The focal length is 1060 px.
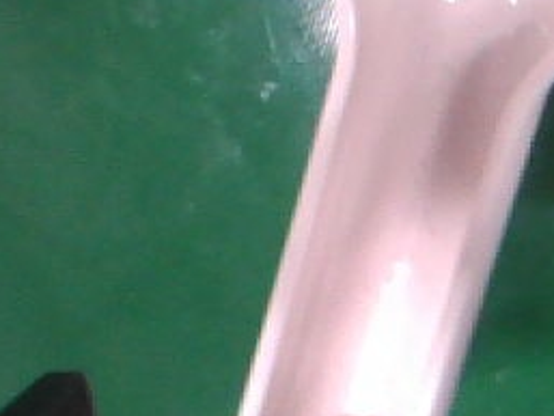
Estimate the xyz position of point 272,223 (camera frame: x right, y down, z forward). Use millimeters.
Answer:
(-1, 4, 258)

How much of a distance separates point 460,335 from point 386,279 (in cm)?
1.6

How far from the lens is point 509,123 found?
132mm

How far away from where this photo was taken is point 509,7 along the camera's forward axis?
0.427 ft

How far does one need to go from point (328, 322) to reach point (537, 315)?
0.09 metres

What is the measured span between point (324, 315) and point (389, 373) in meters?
0.01

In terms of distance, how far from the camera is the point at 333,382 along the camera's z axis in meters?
0.17

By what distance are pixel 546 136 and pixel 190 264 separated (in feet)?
0.33

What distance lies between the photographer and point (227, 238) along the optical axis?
0.27 meters

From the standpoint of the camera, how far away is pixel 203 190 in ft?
0.86

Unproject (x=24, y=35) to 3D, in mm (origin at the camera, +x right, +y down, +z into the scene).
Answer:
(-62, -43, 268)

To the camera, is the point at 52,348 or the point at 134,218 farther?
the point at 52,348

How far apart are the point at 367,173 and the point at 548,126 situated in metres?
0.07

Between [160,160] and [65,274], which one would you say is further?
[65,274]

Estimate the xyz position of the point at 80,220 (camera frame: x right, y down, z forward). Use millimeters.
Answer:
(-52, 3, 286)

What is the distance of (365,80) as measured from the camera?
0.489ft

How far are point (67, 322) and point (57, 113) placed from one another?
0.06 meters

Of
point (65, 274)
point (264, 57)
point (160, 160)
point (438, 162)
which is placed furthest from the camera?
point (65, 274)

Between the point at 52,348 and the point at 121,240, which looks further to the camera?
the point at 52,348

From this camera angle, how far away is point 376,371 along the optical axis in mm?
161

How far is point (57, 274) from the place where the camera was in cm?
29.8

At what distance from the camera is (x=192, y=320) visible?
11.14 inches

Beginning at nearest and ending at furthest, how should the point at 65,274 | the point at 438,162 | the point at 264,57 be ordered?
the point at 438,162 < the point at 264,57 < the point at 65,274
